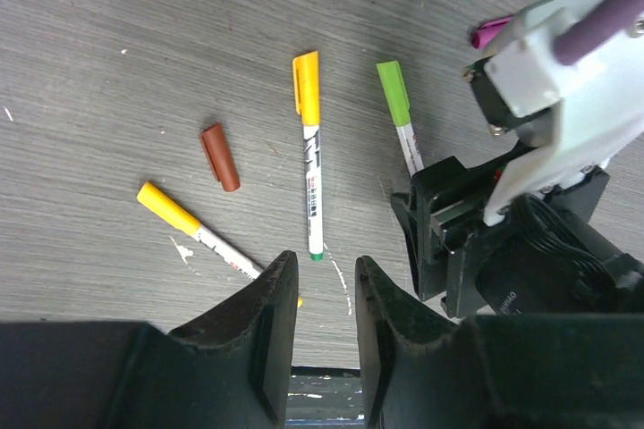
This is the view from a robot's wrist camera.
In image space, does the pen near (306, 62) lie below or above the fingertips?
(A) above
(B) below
(A)
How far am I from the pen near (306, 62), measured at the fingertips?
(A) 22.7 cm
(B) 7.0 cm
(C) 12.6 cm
(C)
